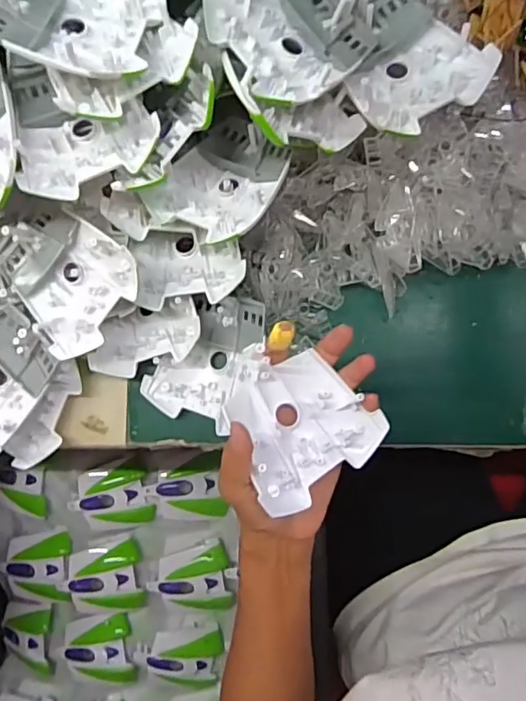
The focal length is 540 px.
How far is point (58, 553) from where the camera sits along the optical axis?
0.722 metres

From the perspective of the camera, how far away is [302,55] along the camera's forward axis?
379 millimetres

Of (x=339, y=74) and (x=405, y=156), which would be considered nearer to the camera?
(x=339, y=74)

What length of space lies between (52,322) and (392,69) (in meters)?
0.325

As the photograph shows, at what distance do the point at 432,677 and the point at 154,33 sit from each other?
441 millimetres

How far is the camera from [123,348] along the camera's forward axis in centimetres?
46.2

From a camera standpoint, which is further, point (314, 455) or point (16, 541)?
point (16, 541)

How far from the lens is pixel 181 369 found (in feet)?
1.519

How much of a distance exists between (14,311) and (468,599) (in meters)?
0.448

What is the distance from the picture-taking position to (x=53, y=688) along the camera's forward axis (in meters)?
0.717

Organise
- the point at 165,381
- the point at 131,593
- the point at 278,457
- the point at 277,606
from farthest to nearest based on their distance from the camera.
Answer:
the point at 131,593 → the point at 165,381 → the point at 277,606 → the point at 278,457

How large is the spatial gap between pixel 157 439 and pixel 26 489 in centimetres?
35.8

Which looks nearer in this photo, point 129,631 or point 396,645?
point 396,645

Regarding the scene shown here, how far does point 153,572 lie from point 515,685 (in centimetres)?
53.0

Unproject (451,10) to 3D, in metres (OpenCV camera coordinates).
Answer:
(0.140, -0.251, 0.400)

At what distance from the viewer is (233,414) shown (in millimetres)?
357

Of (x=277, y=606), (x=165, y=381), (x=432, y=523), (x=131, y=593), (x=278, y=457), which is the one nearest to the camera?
(x=278, y=457)

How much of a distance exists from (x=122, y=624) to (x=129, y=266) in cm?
51.8

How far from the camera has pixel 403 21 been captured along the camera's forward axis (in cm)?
39.6

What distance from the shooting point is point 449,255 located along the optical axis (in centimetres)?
41.8

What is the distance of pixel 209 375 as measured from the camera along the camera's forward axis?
1.507ft

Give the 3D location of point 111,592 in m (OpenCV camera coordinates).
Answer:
(-0.191, 0.307, 0.684)

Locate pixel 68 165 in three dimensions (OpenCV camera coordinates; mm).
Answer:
(-136, -130, 380)
